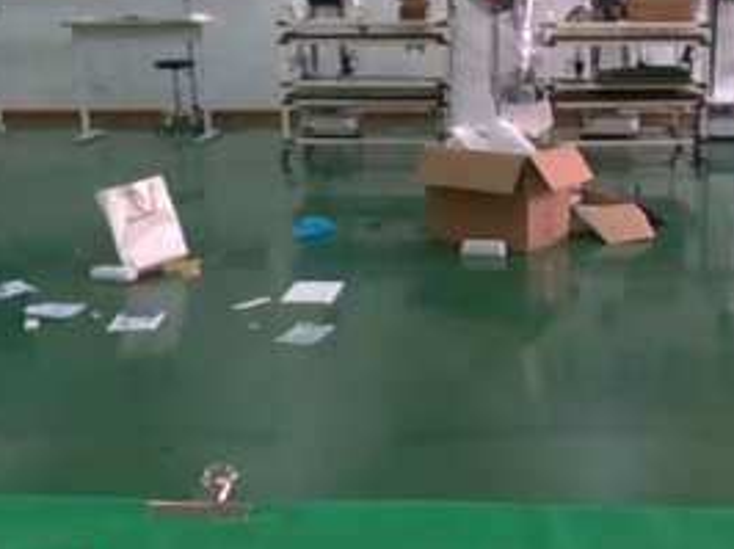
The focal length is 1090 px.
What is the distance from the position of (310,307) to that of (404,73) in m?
2.980

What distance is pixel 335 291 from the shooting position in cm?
425.4

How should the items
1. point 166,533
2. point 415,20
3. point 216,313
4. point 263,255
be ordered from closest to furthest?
point 166,533, point 216,313, point 263,255, point 415,20

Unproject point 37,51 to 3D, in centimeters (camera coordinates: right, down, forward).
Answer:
(-194.0, -132.7, 683.0)

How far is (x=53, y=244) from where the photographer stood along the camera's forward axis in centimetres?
492.4

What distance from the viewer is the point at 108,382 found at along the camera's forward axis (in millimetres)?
3434

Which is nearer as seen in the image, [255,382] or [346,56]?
[255,382]

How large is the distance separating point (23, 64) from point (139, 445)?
4455 millimetres

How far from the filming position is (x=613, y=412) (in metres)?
3.080

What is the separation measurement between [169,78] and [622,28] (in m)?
2.726

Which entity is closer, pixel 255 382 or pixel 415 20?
pixel 255 382

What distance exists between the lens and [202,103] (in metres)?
6.802

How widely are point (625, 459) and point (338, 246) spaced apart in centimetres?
230.1

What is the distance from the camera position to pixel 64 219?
5.228 meters

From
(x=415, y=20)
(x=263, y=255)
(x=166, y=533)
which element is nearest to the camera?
(x=166, y=533)

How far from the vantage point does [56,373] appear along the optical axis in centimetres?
352.4

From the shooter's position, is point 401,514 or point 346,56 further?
point 346,56

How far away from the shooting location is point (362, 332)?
3.811m

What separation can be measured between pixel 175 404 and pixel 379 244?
178.5cm

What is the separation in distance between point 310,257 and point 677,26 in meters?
2.940

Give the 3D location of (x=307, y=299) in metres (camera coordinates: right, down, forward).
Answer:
(-0.213, 0.096, 4.149)

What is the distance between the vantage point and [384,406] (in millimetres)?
3199

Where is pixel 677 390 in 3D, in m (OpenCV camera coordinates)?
(0.950, 0.355, 3.217)
